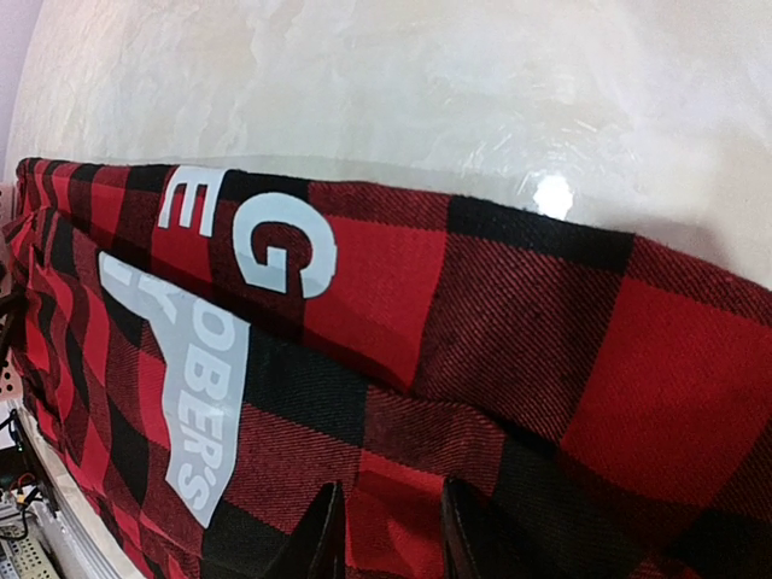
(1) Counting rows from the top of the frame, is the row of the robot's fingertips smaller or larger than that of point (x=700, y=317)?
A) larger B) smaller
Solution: A) larger
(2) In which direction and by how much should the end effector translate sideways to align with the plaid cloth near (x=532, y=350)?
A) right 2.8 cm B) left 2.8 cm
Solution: A) right 2.8 cm
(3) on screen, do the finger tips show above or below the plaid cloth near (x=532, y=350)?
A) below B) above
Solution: A) below
